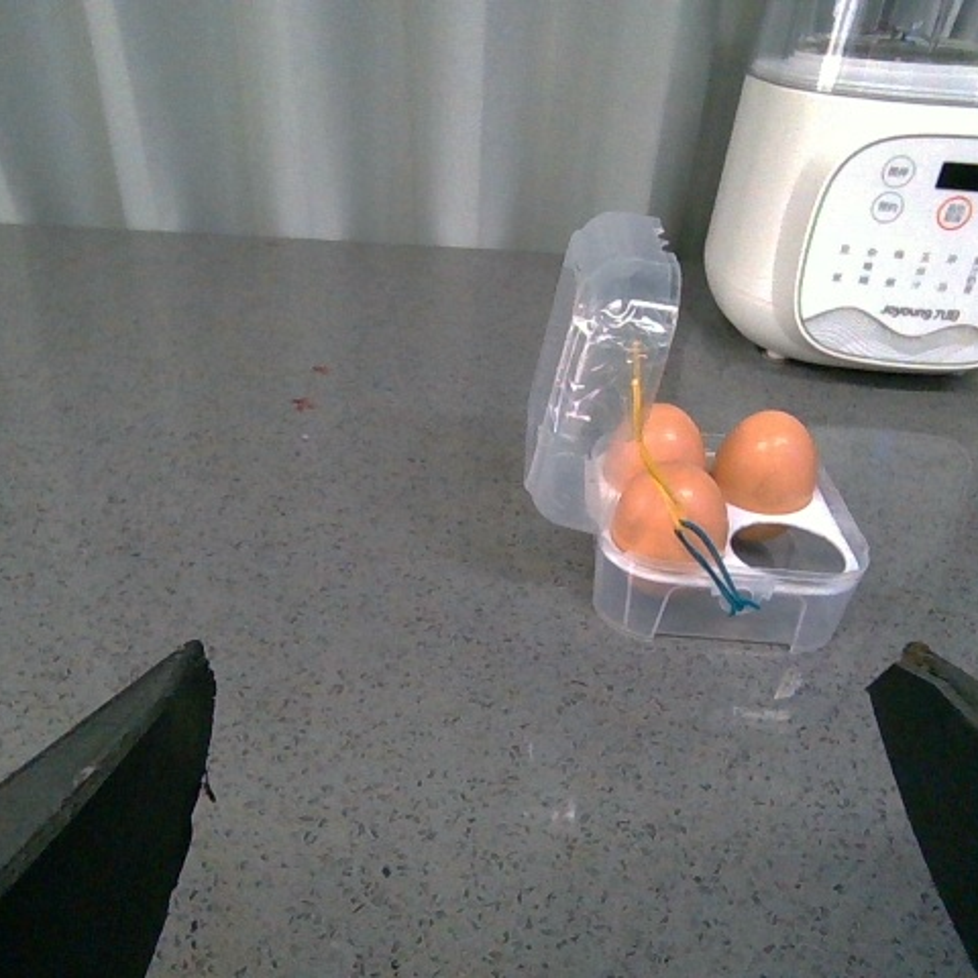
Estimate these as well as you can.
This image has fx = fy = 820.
Vertical direction in the photo, the top egg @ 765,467 to the box @ 620,280: up.
Decreasing the gripper's distance from the box @ 620,280 requires a lateral move to the right.
Horizontal side of the fingertips where the top egg appears: right
